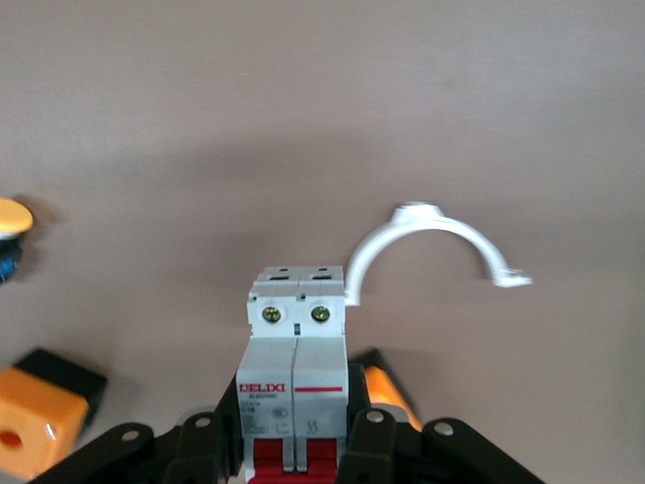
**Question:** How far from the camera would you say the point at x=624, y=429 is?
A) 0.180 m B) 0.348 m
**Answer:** B

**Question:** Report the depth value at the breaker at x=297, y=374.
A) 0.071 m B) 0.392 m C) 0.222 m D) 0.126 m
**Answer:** D

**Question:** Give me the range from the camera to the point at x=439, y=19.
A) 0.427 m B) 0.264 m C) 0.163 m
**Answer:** B

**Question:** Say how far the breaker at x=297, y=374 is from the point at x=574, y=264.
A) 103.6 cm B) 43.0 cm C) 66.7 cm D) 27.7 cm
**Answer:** D

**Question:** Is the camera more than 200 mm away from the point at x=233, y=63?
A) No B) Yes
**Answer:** B

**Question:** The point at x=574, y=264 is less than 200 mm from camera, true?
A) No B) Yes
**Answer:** A

